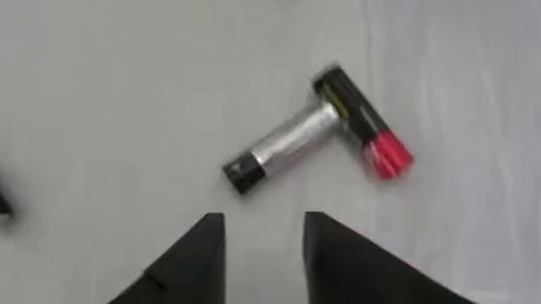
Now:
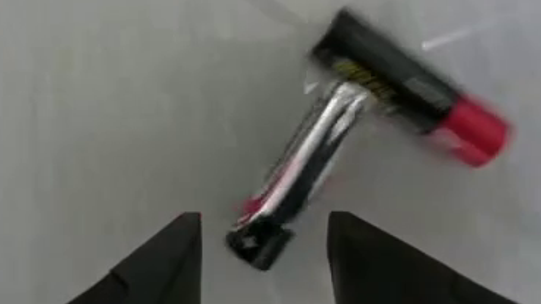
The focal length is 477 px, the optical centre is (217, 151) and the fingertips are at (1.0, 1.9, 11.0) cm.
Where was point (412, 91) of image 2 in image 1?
[360, 115]
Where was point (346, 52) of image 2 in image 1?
[330, 83]
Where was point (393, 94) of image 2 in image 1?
[350, 117]
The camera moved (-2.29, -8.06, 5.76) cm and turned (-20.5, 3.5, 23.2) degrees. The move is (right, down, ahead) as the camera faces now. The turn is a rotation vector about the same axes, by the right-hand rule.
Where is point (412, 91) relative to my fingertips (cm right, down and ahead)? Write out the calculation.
Same point in image 1: (360, 115)
Lens distortion: small
Corrected for the turn = (360, 115) rotated by (20.5, -3.5, -23.2) degrees = (279, -119)
Parallax in y = -119 - 91 = -210 px
Pixels from centre = -119 - 151 = -270 px
Depth = (focal length × move down - pixels from centre × move ahead) / parallax = (477 × (-8.06) - (-270) × 5.76) / (-210) = (-3844.62 - (-1555.2)) / (-210) = -2289.42 / (-210) = 10.9 cm
Right of the camera = (x - centre x) × depth / focal length = (412 - 217) × 10.9 / 477 = 4.5 cm
Down from the camera = (y - centre y) × depth / focal length = (91 - 151) × 10.9 / 477 = -1.4 cm
From the fingertips = (right, down, depth) - fingertips = (4.5, -1.4, 10.9) - (1.0, 1.9, 11.0) = (3.5, -3.3, -0.1) cm
Would the fingertips close on that exact spot? no
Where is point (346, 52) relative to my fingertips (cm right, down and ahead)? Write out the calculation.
Same point in image 1: (330, 83)
Lens distortion: small
Corrected for the turn = (330, 83) rotated by (20.5, -3.5, -23.2) degrees = (236, -143)
Parallax in y = -143 - 52 = -195 px
Pixels from centre = -143 - 151 = -294 px
Depth = (focal length × move down - pixels from centre × move ahead) / parallax = (477 × (-8.06) - (-294) × 5.76) / (-195) = (-3844.62 - (-1693.44)) / (-195) = -2151.18 / (-195) = 11.0 cm
Right of the camera = (x - centre x) × depth / focal length = (346 - 217) × 11.0 / 477 = 3.0 cm
Down from the camera = (y - centre y) × depth / focal length = (52 - 151) × 11.0 / 477 = -2.3 cm
From the fingertips = (right, down, depth) - fingertips = (3.0, -2.3, 11.0) - (1.0, 1.9, 11.0) = (2.0, -4.2, 0.0) cm
Would the fingertips close on that exact spot? no
